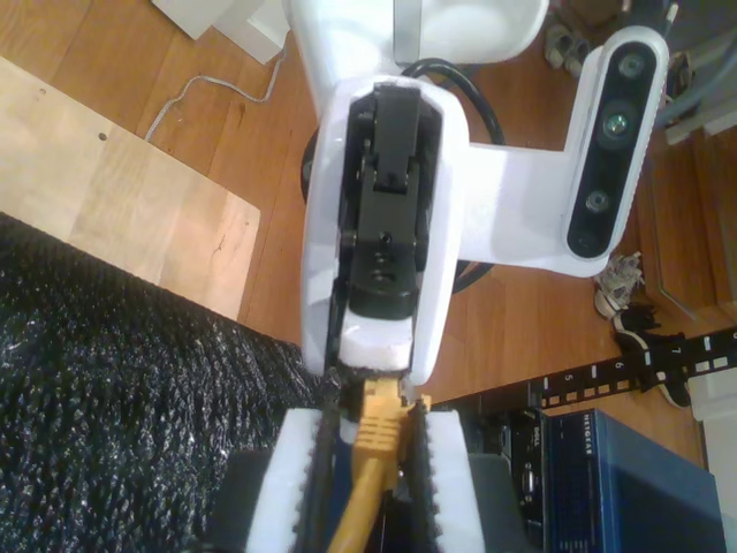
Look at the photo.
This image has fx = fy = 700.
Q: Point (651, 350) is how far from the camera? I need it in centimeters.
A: 55.1 cm
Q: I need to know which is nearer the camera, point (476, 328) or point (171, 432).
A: point (171, 432)
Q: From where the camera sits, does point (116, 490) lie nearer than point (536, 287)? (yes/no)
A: yes
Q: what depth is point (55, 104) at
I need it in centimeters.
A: 65.2 cm
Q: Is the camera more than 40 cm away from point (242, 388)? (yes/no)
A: yes
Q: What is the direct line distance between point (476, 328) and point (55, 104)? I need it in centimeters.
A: 172.7 cm
